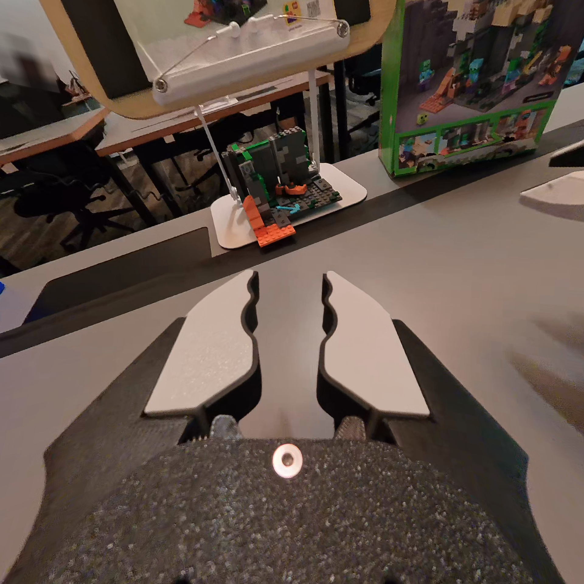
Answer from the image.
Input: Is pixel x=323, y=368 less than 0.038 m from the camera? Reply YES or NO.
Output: NO
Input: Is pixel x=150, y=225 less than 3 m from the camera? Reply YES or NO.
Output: YES
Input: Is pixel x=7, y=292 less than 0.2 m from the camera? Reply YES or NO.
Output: NO
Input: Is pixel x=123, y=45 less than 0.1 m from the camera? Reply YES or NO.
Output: NO
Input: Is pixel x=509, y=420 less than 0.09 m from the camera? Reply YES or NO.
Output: NO
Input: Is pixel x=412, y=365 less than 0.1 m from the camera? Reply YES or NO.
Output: YES
